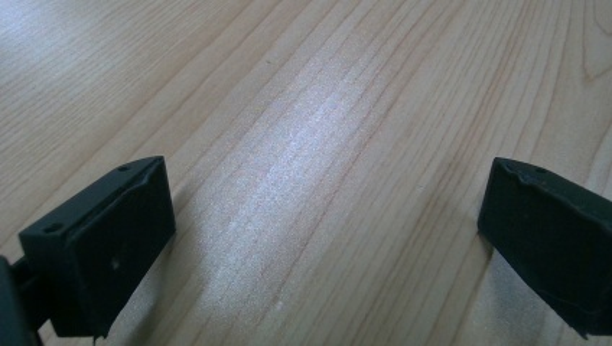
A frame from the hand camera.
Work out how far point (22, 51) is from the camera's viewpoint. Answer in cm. 12.1 centimetres
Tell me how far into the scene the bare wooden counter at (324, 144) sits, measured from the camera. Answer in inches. 4.2 inches
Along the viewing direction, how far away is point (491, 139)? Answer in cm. 11.0 centimetres
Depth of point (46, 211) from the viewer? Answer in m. 0.097 metres
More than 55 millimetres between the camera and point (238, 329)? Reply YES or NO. YES
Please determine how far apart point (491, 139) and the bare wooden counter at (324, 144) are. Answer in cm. 5.9 centimetres
